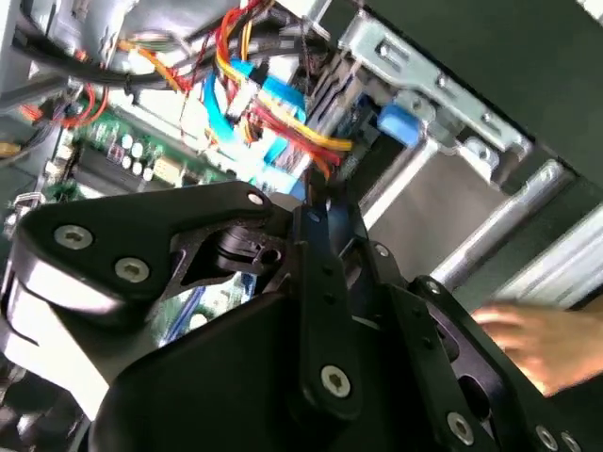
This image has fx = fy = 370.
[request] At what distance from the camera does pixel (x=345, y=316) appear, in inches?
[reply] 3.2
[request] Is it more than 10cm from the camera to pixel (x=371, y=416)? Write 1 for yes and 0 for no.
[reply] 0
